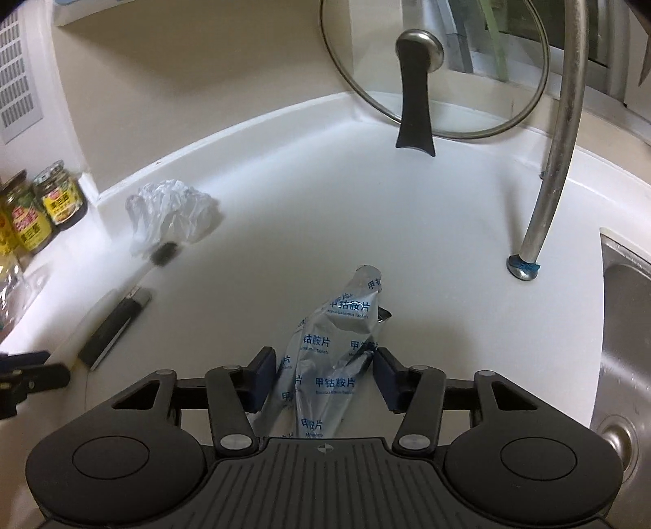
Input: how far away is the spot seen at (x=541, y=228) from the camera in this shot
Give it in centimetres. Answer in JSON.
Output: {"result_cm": 17.8}
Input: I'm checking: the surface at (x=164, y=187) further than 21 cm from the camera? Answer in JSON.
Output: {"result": true}
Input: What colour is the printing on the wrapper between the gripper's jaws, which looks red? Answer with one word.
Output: Blue
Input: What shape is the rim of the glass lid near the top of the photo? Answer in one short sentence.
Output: The lid's rim is round.
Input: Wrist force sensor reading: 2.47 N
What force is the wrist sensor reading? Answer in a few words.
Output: 2.47 N
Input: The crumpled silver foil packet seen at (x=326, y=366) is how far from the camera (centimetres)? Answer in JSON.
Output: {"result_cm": 12.9}
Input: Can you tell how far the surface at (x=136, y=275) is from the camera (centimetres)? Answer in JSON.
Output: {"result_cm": 25.0}
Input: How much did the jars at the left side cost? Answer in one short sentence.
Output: I can't tell what the jars cost from a photo.
